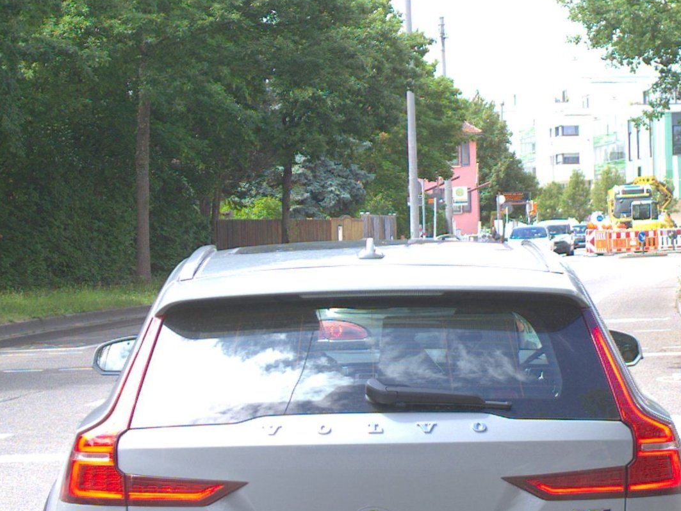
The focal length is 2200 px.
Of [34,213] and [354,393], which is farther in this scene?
[34,213]

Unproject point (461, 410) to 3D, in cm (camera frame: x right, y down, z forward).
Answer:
(39, 50, 708)

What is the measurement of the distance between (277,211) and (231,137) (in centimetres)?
1103

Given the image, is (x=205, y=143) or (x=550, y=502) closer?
(x=550, y=502)

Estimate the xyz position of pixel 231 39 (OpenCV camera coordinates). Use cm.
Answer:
(-276, -543, 5551)

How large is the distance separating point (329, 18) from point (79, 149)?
26.2 ft

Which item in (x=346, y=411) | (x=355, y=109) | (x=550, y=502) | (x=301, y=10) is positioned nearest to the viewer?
(x=550, y=502)

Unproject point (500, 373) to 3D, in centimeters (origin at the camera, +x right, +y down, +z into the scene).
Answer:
(42, 31, 584)

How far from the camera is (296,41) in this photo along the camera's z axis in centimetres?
4664

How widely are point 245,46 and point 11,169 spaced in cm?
833

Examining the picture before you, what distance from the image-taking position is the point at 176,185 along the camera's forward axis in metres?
56.7

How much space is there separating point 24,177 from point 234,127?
11.6m

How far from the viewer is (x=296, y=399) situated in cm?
604

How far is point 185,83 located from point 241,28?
287cm

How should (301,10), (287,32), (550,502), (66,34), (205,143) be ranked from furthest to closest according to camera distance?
(205,143)
(287,32)
(301,10)
(66,34)
(550,502)

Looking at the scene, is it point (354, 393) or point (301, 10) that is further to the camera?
point (301, 10)

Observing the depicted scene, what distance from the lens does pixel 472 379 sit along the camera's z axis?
7.10 metres

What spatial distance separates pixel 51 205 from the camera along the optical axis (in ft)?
174

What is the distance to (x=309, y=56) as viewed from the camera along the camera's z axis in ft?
159

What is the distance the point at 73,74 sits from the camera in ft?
160

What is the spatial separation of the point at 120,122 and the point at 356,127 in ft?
23.9

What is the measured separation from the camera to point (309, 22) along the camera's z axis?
1964 inches

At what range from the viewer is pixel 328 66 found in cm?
4829
